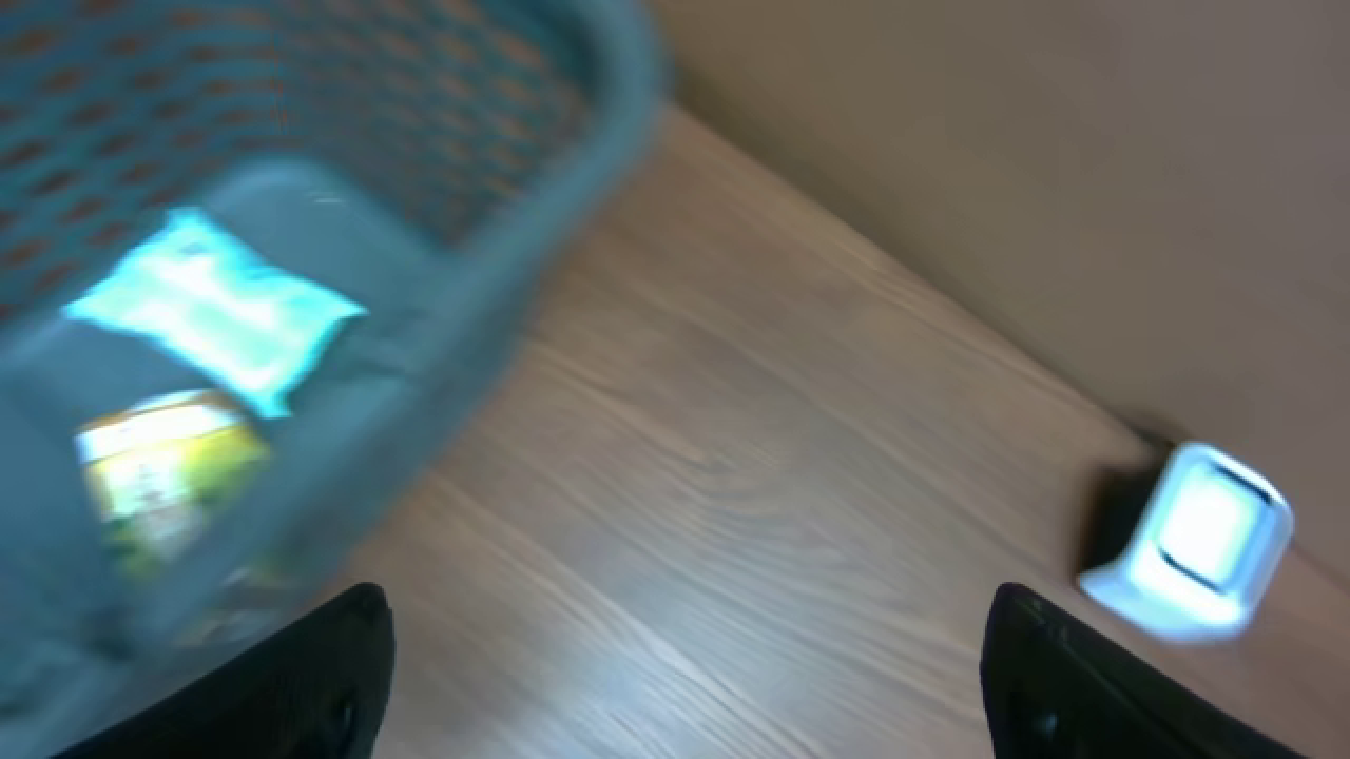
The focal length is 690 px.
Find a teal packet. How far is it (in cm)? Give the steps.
Position in the image: (241, 317)
Opposite edges: (124, 257), (311, 368)
Apparent span = sqrt((311 - 124)^2 + (368 - 257)^2) = 217 px
True span: about 13.4 cm
Depth = focal length * true span / apparent span = 690 * 13.4 / 217 = 42.6 cm
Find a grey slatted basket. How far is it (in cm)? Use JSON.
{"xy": [401, 135], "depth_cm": 39.0}
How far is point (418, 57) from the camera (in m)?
0.333
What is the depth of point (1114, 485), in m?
0.575
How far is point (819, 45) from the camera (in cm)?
50.3
